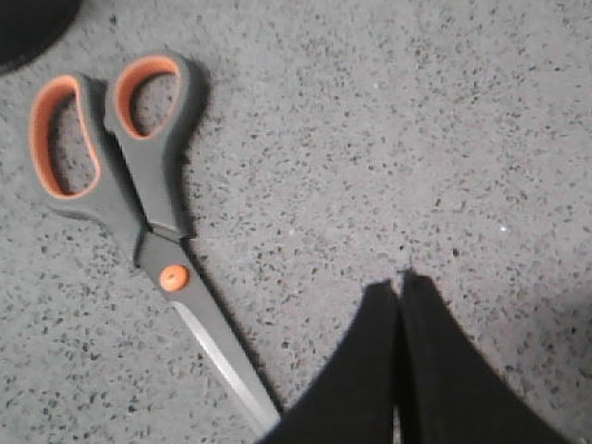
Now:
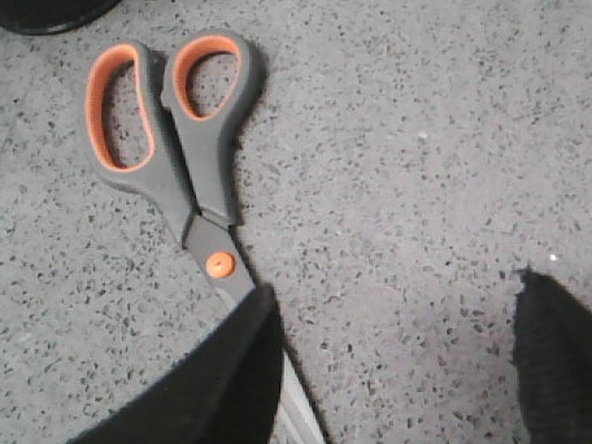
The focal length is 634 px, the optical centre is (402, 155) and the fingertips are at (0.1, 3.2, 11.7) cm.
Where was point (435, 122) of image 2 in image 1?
[378, 114]
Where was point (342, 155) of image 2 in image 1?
[289, 156]
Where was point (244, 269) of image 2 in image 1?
[199, 279]
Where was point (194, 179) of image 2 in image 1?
[142, 198]
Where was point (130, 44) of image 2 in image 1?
[70, 76]
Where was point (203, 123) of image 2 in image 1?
[147, 143]
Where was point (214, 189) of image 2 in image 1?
[163, 204]
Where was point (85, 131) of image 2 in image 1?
[31, 165]
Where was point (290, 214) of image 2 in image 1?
[241, 220]
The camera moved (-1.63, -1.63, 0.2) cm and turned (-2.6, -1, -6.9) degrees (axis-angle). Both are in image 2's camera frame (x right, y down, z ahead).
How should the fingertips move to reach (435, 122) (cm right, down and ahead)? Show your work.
Same point in image 1: (378, 114)
Lens distortion: small
With the camera's turn undone = (378, 114) rotated by (2.6, 1, 6.9) degrees = (396, 83)
Parallax in x = 396 - 435 = -39 px
Pixels from centre = 396 - 402 = -6 px
Depth = (focal length * move right - pixels from centre * move ahead) / parallax = (634 * (-1.63) - (-6) * 0.2) / (-39) = (-1033.42 - (-1.2)) / (-39) = -1032.22 / (-39) = 26.5 cm
Right of the camera = (x - centre x) * depth / focal length = (435 - 402) * 26.5 / 634 = 1.4 cm
Down from the camera = (y - centre y) * depth / focal length = (122 - 155) * 26.5 / 634 = -1.4 cm
From the fingertips = (right, down, depth) - fingertips = (1.4, -1.4, 26.5) - (0.1, 3.2, 11.7) = (1.3, -4.6, 14.8) cm
Would the fingertips close on that exact spot? no
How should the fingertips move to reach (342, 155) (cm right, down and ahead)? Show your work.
Same point in image 1: (289, 156)
Lens distortion: small
With the camera's turn undone = (289, 156) rotated by (2.6, 1, 6.9) degrees = (303, 114)
Parallax in y = 114 - 155 = -41 px
Pixels from centre = 114 - 155 = -41 px
Depth = (focal length * move down - pixels from centre * move ahead) / parallax = (634 * (-1.63) - (-41) * 0.2) / (-41) = (-1033.42 - (-8.2)) / (-41) = -1025.22 / (-41) = 25.0 cm
Right of the camera = (x - centre x) * depth / focal length = (342 - 402) * 25.0 / 634 = -2.4 cm
Down from the camera = (y - centre y) * depth / focal length = (155 - 155) * 25.0 / 634 = 0.0 cm
From the fingertips = (right, down, depth) - fingertips = (-2.4, 0.0, 25.0) - (0.1, 3.2, 11.7) = (-2.5, -3.2, 13.3) cm
Would the fingertips close on that exact spot? no
